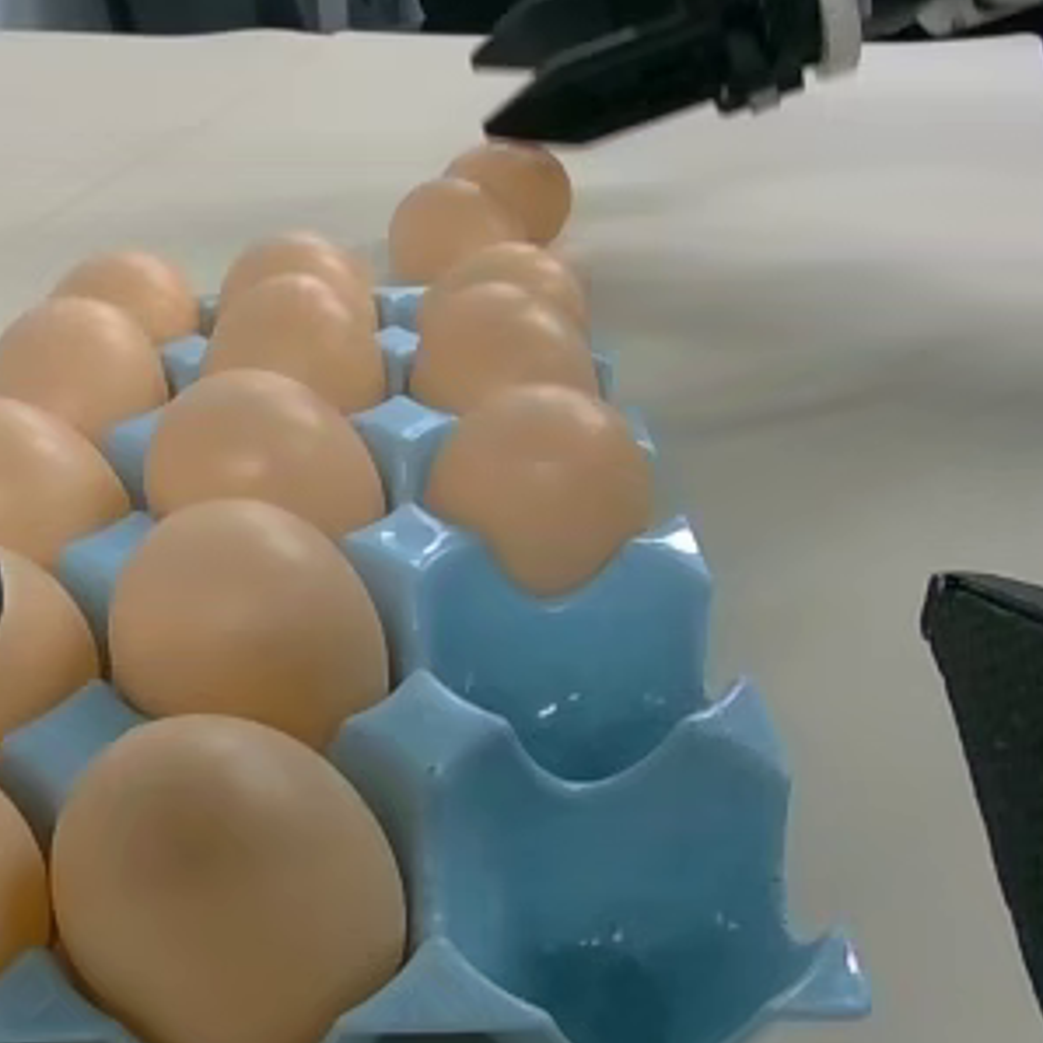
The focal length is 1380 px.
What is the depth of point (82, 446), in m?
0.22
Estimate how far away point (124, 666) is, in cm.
17.1
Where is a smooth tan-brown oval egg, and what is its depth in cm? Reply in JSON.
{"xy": [222, 876], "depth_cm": 12.9}
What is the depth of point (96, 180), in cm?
52.7
